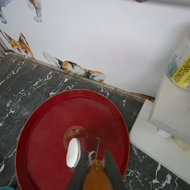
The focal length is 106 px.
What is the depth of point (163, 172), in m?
0.274
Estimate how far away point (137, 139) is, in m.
0.300
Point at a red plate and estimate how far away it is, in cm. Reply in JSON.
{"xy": [47, 131], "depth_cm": 32.9}
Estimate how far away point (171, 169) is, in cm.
26.7
